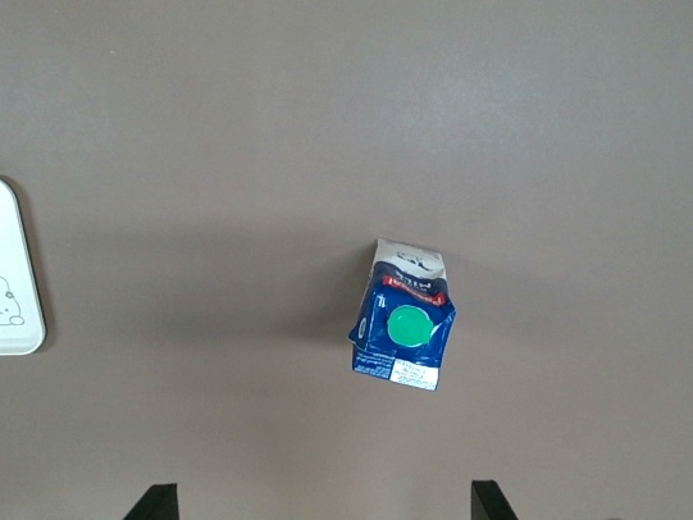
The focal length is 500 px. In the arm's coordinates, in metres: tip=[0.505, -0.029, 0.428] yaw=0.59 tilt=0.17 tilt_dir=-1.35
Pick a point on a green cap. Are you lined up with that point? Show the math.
Green cap: pixel (410, 323)
Going straight down, the gripper lands at: (366, 259)
Error right in the picture ≈ 0.040 m
Error up in the picture ≈ -0.015 m
Picture right, in the arm's axes = (cos(yaw), sin(yaw)) = (cos(0.59), sin(0.59)) = (0.831, 0.556)
Picture up, in the arm's axes = (-sin(yaw), cos(yaw)) = (-0.556, 0.831)
Move = error right × picture right + error up × picture up = 0.040 × (0.831, 0.556) + (-0.015) × (-0.556, 0.831) = (0.042, 0.010) m
Goal = tip + move = (0.505, -0.029) + (0.042, 0.010) = (0.547, -0.019) m
Distance to move = √(0.042² + 0.010²) = 0.043 m
Lined up (within 0.02 m)? 0.043 ≥ 0.02, so no
